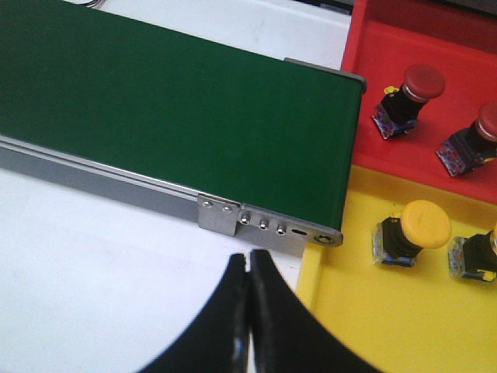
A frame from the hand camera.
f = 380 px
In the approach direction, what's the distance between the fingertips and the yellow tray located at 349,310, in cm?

16.6 cm.

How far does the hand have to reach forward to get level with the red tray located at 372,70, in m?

0.368 m.

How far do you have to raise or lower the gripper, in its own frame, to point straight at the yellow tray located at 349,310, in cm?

Down 14.6 cm.

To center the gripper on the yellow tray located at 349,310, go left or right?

Right.

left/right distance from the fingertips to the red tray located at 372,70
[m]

Right 0.142 m.

